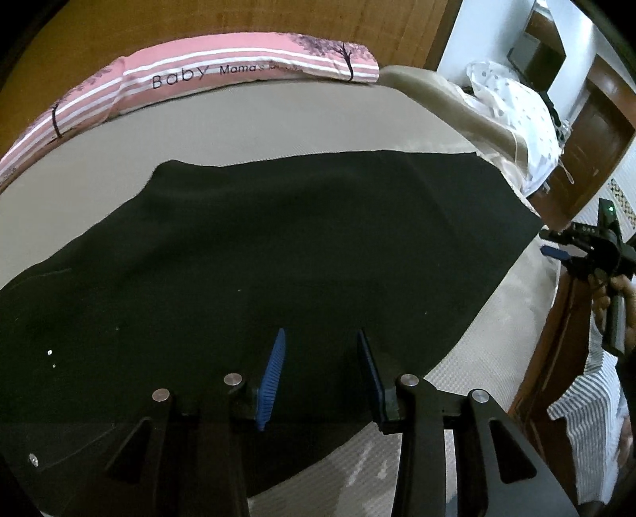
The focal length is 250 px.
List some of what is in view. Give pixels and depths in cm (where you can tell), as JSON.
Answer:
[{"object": "black pants", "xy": [278, 247], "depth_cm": 16.8}, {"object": "pink striped pillow", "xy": [223, 71], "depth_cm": 28.3}, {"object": "wooden headboard", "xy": [238, 20]}, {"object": "striped sleeve", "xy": [592, 421]}, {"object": "beige bed", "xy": [258, 119], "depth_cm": 26.6}]

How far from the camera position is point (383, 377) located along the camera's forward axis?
7.9 cm

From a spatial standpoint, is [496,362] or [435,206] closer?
[496,362]

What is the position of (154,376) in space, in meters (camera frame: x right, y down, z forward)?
(-0.092, 0.060, 0.105)

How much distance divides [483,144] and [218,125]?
755 mm

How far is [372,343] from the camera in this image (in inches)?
3.97

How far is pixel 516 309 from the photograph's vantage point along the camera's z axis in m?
0.191

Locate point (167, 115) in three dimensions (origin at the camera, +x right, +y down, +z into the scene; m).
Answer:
(-0.216, -0.219, 0.248)

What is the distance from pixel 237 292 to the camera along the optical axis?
0.145 m

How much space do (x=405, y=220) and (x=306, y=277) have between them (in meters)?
0.113

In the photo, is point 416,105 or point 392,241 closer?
point 392,241

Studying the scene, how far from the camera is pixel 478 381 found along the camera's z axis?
0.144m

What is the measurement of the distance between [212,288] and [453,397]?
0.140 metres

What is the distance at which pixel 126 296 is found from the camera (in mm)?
122

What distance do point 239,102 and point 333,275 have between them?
30.9cm

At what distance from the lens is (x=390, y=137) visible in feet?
1.016

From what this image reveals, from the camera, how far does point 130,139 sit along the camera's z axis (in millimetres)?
210

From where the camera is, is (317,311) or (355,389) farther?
(317,311)
